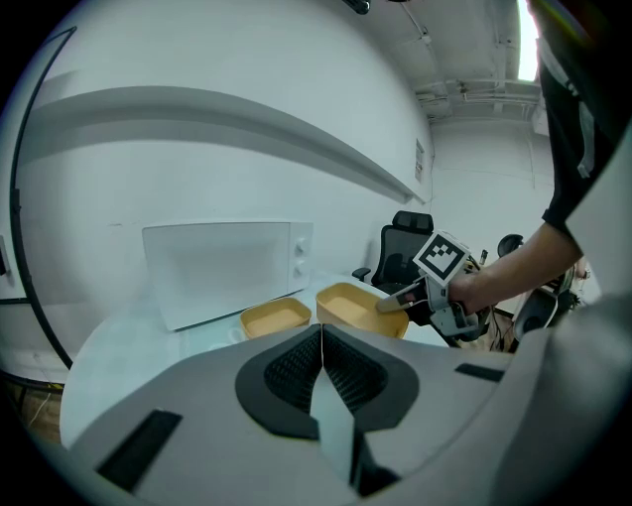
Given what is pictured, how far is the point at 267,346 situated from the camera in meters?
0.07

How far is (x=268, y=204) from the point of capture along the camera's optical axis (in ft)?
2.42

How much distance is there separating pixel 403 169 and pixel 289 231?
5.108 feet

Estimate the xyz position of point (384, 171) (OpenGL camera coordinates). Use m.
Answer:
(0.578, 0.694, -1.110)

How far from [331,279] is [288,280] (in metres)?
0.26

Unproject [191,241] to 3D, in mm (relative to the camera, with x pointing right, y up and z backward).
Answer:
(-256, 23, -258)

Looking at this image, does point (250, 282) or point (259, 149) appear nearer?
point (250, 282)

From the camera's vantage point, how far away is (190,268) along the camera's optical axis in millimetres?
268

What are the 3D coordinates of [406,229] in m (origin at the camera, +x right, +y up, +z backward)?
(0.792, 0.205, -1.192)

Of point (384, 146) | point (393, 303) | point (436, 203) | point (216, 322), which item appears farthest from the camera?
point (436, 203)

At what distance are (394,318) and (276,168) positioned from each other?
811 mm

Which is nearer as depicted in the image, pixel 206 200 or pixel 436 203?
pixel 206 200

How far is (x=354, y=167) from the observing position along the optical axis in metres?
1.06

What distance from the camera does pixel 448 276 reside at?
0.551 feet

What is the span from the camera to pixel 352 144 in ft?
2.60

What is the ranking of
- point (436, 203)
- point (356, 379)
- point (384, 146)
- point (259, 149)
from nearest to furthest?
point (356, 379) → point (259, 149) → point (384, 146) → point (436, 203)

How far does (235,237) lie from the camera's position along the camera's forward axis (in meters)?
0.33

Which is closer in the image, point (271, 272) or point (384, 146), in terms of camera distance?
point (271, 272)

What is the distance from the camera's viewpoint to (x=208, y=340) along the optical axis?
0.27 meters

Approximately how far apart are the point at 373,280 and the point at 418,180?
1541 mm

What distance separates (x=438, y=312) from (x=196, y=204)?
836mm

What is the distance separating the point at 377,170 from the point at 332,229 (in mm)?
669

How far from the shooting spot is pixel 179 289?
0.837ft
